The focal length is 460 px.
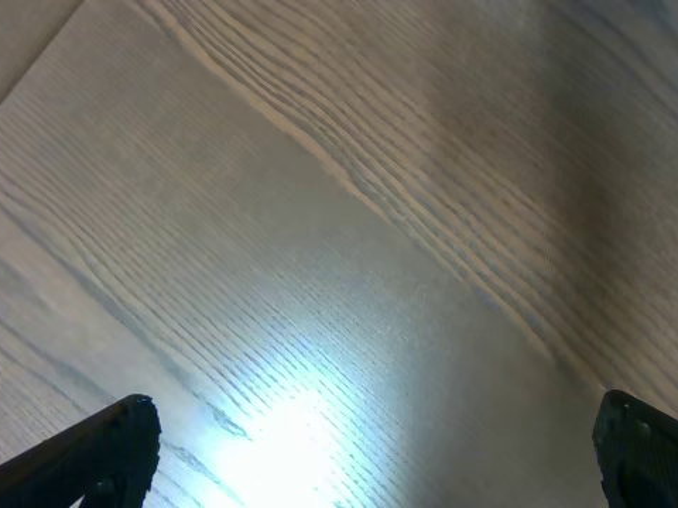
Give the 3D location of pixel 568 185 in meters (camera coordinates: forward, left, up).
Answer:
(0.325, -0.168, 0.050)

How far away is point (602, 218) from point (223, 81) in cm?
30.2

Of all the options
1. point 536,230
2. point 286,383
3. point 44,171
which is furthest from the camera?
point 44,171

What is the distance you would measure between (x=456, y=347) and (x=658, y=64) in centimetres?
25.5

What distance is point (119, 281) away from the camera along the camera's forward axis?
36.7 centimetres

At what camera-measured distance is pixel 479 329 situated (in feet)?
1.088

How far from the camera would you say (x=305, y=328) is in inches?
13.70

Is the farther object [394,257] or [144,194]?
[144,194]

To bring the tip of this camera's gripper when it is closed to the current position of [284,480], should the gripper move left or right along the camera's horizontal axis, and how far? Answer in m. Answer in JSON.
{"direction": "left", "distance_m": 0.046}

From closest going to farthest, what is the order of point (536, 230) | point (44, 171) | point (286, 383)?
point (536, 230) < point (286, 383) < point (44, 171)

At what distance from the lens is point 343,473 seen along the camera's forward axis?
0.343 metres

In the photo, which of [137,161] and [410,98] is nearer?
[410,98]

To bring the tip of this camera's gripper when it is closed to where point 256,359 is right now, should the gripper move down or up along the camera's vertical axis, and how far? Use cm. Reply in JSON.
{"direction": "down", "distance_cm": 4.6}

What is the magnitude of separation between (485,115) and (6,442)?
0.453 m

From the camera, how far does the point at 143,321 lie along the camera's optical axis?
365 mm

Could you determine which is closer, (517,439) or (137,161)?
(517,439)

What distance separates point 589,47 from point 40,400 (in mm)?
501

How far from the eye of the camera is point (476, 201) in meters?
0.333

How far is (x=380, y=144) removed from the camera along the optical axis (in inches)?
13.47

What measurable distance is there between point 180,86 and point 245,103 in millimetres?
54

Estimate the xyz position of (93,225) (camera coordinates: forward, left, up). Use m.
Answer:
(0.371, 0.191, 0.023)

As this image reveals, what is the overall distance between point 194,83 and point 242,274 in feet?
0.500

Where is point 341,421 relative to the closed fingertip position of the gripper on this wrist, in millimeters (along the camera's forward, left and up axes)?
(249, 3, -92)

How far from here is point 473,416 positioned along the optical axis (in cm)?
33.1

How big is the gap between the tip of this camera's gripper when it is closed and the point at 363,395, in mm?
258

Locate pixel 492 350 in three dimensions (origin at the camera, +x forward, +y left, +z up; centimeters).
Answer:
(33.0, -11.3, -7.1)

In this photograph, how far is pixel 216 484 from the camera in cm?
35.6
